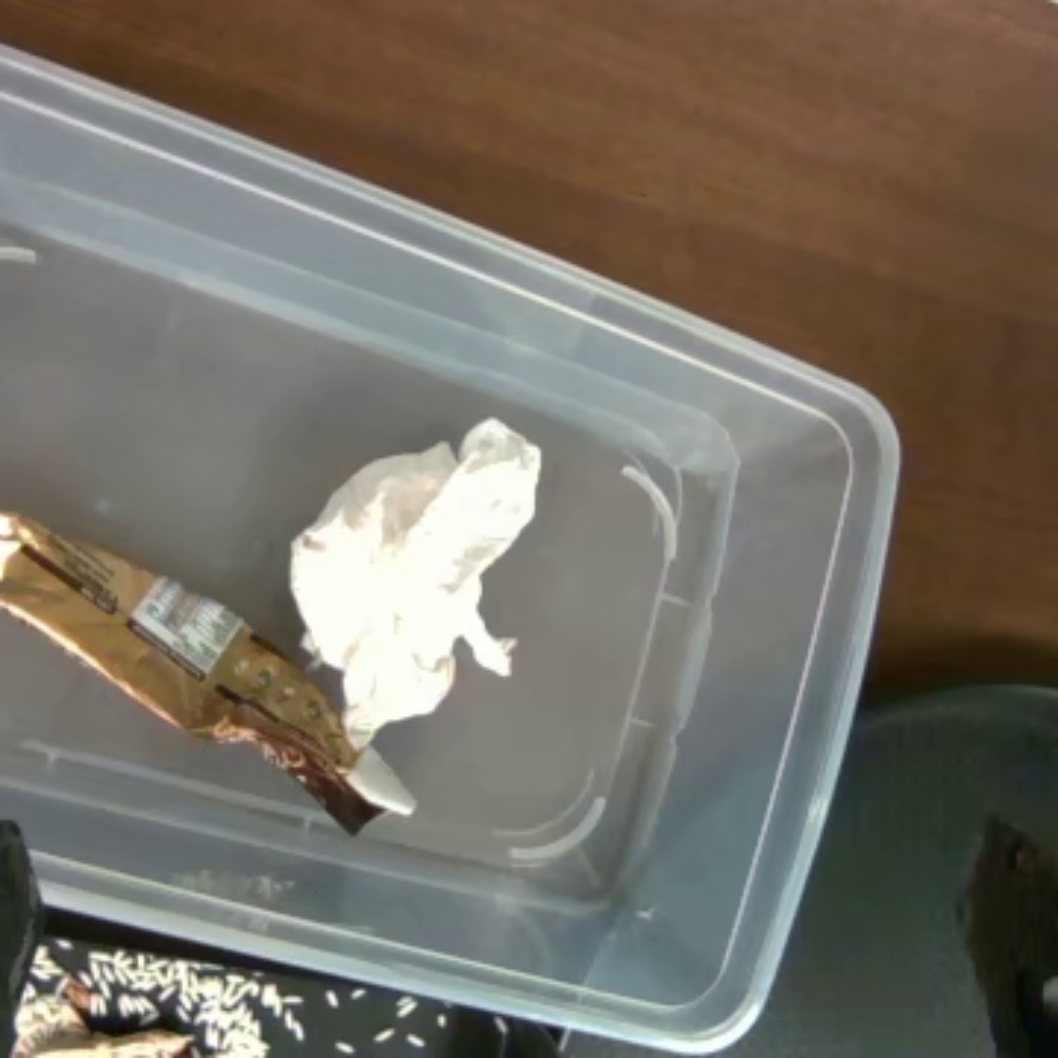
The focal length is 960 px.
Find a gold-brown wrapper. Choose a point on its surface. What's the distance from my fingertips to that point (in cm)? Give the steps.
Where the fingertips would meet: pixel (498, 869), depth: about 9.5 cm
Gold-brown wrapper: pixel (148, 633), depth: about 29.6 cm
Ahead = object depth - fingertip depth = 29.6 - 9.5 = 20.1 cm
Right of the fingertips: about -11.0 cm
Down from the fingertips: about -0.2 cm
Total distance = sqrt(ahead^2 + right^2 + down^2) = sqrt(20.1^2 + (-11.0)^2 + (-0.2)^2) = 22.9 cm
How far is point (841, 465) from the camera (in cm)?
27.9
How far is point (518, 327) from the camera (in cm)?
31.1
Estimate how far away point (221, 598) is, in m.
0.327
